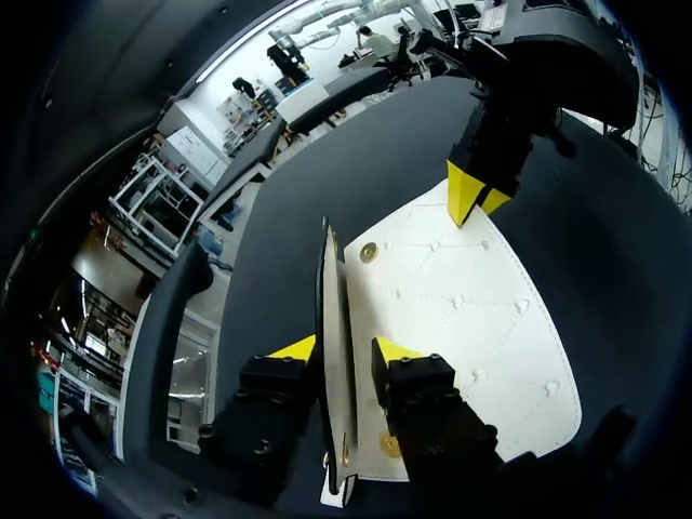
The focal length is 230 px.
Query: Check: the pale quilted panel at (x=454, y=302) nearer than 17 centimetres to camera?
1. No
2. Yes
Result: 2
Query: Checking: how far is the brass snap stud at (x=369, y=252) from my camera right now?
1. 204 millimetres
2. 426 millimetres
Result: 1
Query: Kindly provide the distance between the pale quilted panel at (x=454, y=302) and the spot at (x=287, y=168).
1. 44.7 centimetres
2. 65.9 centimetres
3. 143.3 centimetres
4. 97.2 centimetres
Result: 2
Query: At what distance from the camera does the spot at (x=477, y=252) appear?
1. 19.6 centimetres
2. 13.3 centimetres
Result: 2
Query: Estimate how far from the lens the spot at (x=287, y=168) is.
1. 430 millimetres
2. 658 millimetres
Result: 2
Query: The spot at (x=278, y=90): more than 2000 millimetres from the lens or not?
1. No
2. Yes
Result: 2
